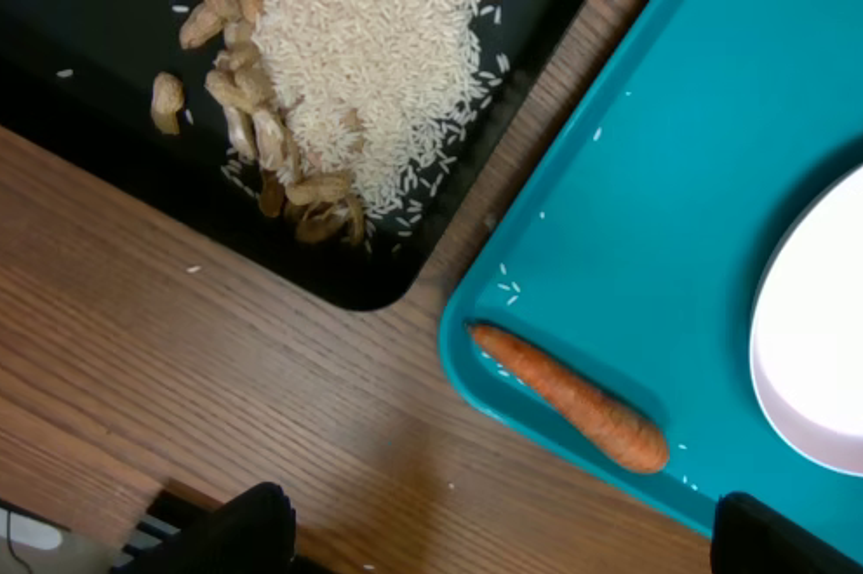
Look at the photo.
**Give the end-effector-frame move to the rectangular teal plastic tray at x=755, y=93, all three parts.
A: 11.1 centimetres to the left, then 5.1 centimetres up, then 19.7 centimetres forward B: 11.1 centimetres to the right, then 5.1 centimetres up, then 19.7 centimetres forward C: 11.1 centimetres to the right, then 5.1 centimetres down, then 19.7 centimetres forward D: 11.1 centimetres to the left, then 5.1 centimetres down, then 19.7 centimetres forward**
B

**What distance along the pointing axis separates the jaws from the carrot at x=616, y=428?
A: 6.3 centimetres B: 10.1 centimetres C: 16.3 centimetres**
C

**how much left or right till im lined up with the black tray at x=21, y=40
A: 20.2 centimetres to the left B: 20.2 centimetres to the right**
A

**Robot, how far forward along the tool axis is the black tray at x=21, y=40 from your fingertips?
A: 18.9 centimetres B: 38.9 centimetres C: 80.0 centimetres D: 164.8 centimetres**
A

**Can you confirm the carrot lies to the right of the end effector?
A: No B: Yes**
B

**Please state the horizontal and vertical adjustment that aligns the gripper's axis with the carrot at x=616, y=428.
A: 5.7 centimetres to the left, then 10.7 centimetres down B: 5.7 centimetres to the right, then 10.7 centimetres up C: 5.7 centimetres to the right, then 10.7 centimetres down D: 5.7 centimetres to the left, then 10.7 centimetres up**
C

